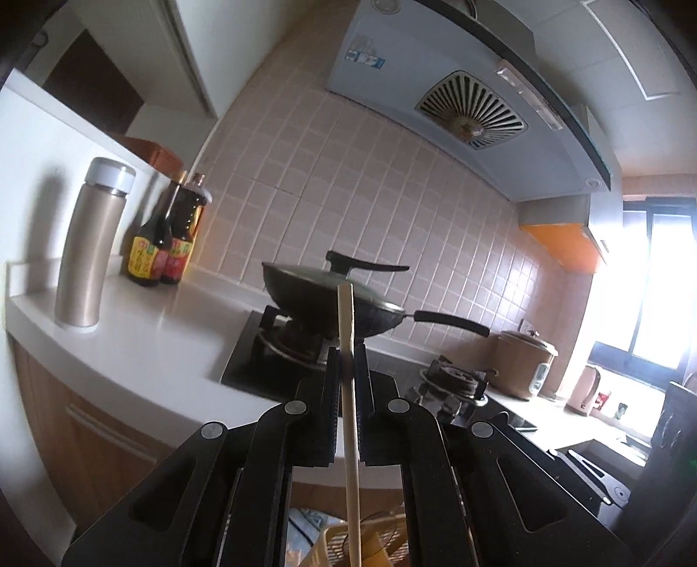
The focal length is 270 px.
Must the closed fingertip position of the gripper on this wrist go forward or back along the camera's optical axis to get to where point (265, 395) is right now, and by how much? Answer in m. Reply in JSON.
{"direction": "forward", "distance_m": 0.180}

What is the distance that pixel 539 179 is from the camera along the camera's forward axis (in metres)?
0.725

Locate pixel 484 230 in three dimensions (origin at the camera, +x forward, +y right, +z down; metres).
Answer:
(0.951, 0.542, -0.232)

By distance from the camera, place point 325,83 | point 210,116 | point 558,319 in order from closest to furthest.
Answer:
1. point 210,116
2. point 325,83
3. point 558,319

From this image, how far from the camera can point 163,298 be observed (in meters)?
0.461

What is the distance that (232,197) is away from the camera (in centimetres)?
71.9

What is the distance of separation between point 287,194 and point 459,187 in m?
0.627

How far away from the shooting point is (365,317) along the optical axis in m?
0.449

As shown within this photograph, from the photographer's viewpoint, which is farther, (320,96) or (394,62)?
(320,96)

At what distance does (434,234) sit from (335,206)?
0.364 meters

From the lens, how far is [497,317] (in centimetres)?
102.3

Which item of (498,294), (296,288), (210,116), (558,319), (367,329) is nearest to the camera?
(296,288)

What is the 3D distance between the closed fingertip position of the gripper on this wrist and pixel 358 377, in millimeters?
35

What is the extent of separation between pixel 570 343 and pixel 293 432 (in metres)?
1.512

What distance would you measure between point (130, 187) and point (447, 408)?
0.614m

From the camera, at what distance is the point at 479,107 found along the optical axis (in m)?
0.573

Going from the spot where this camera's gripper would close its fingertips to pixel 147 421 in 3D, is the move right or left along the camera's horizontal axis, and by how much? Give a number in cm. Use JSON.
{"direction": "left", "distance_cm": 20.4}

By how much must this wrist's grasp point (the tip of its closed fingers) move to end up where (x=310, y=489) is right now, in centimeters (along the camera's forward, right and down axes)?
(12.8, -4.6, 21.0)

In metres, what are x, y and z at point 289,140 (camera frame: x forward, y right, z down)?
(0.735, -0.184, -0.466)

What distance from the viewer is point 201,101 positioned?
0.545 metres

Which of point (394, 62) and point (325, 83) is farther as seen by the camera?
point (325, 83)

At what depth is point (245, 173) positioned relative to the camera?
28.27 inches

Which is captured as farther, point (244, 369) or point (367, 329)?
point (367, 329)

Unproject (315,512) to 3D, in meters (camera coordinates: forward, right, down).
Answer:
(0.259, -0.043, 0.293)

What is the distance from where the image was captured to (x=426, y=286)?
2.998ft

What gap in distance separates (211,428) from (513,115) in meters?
0.892

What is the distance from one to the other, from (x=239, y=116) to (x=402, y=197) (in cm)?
60.8
